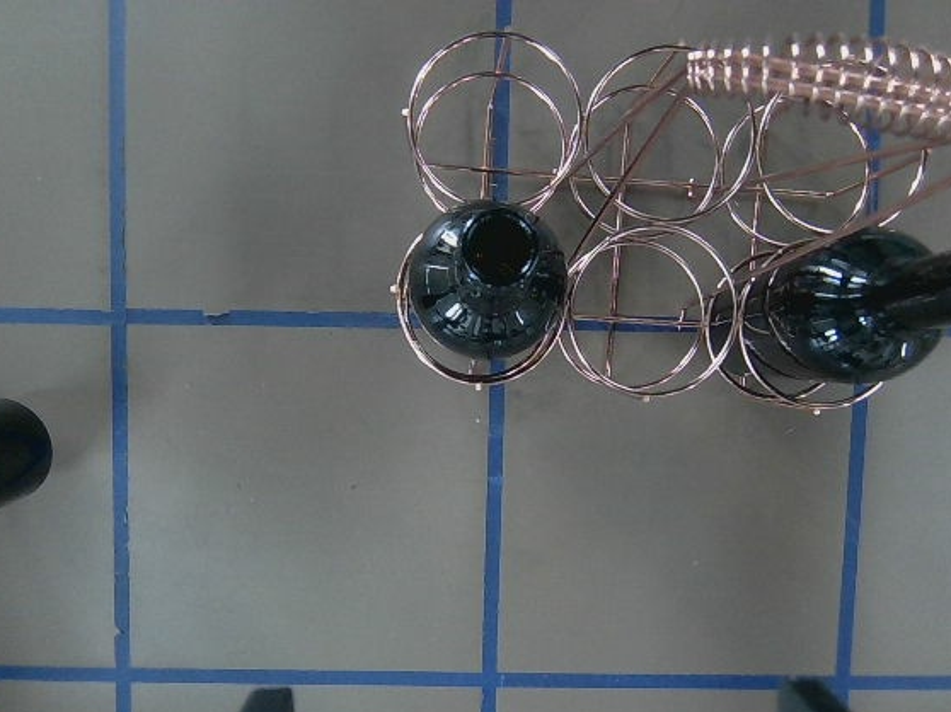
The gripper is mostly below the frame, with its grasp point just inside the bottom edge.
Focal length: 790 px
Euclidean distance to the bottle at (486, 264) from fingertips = 141 millimetres
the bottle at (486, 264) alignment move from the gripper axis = 8 millimetres to the left / 96 millimetres up
